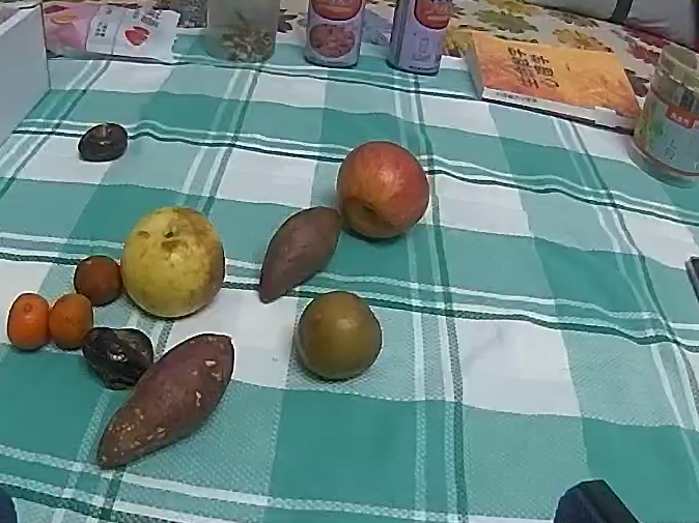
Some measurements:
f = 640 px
true width of the red apple at <384, 191>: 6.5 cm
dist the small bright orange at <26, 321> to the book at <574, 83>: 64.8 cm
the yellow apple at <170, 256> width, estimated: 6.1 cm
